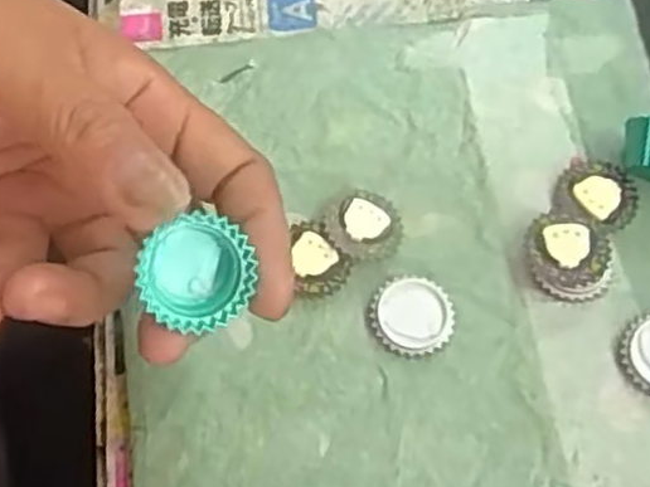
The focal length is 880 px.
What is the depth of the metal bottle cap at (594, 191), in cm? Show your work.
Opposite edges: (557, 179), (636, 209)
True size: about 3.1 cm
Size in pixels = sqrt((636 - 557)^2 + (209 - 179)^2) = 85 px
Distance = focal length * true size / size in pixels = 880 * 3.1 / 85 = 32.1 cm
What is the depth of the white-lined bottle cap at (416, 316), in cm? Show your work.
Opposite edges: (367, 316), (455, 316)
True size: about 3.0 cm
Size in pixels = 455 - 367 = 88 px
Distance = focal length * true size / size in pixels = 880 * 3.0 / 88 = 30.0 cm
